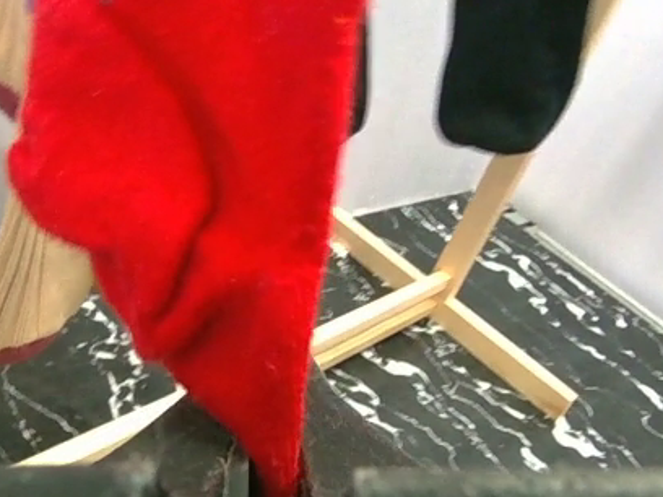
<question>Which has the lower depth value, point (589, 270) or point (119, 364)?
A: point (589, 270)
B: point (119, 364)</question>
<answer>B</answer>
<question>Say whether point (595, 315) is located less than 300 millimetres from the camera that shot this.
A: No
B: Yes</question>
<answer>A</answer>
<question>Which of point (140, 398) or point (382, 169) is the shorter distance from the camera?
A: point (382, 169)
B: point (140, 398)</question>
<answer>B</answer>
